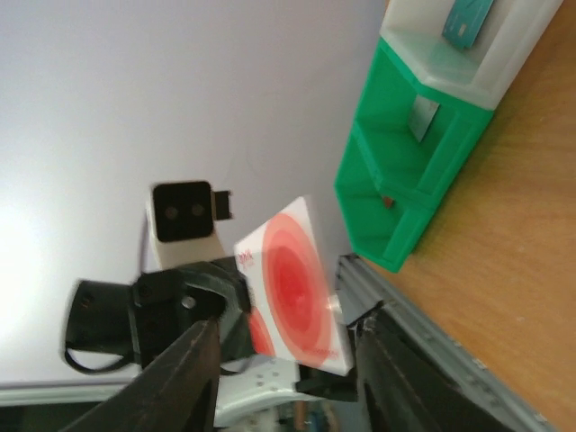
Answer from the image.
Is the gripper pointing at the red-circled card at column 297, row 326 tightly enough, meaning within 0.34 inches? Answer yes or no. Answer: No.
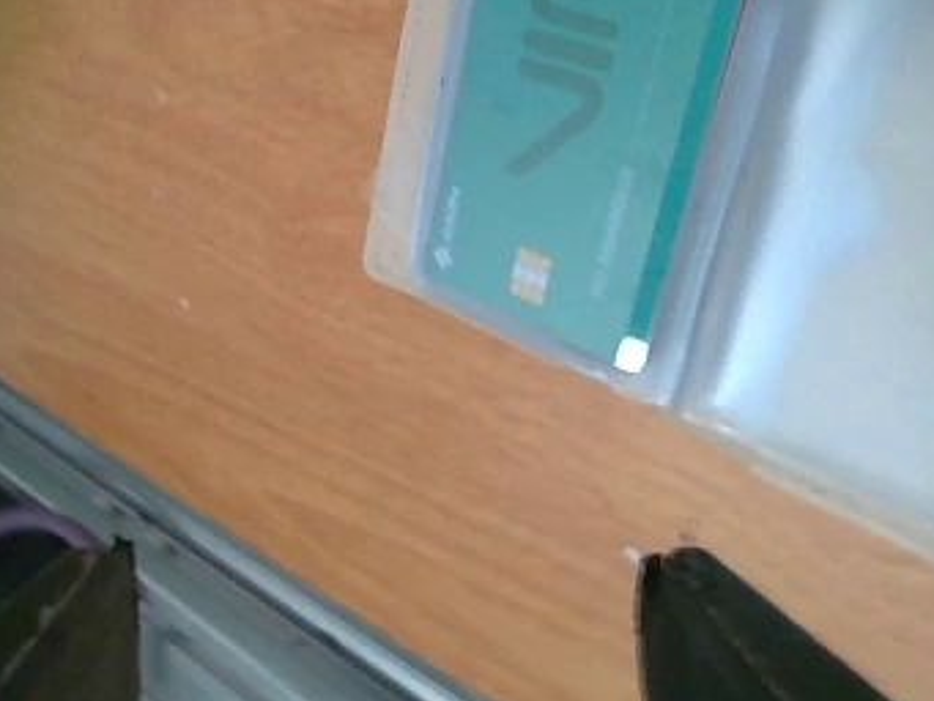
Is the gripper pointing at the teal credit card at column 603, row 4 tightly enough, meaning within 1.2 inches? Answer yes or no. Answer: No.
